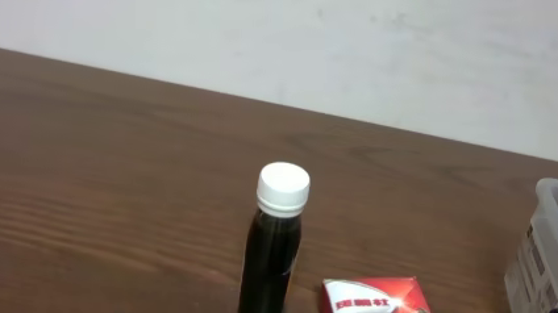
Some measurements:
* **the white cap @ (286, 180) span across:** 28mm
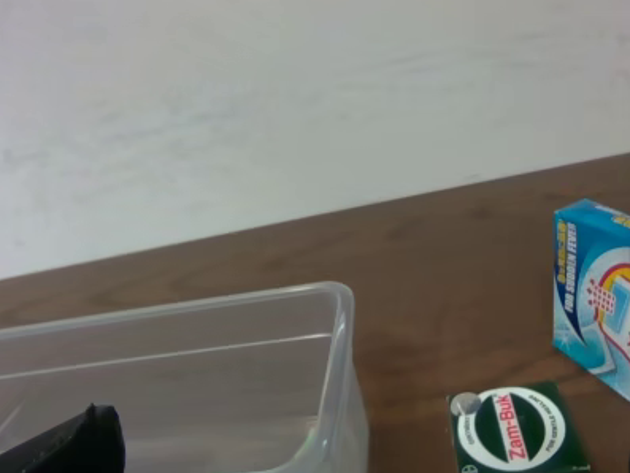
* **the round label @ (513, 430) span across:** 55mm
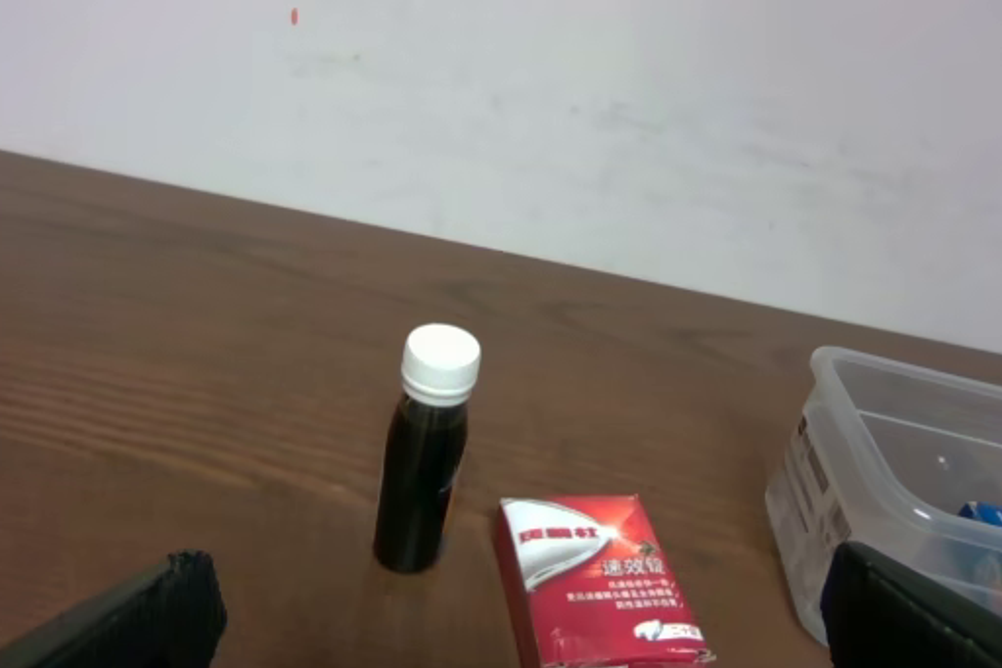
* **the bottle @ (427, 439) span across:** 29mm
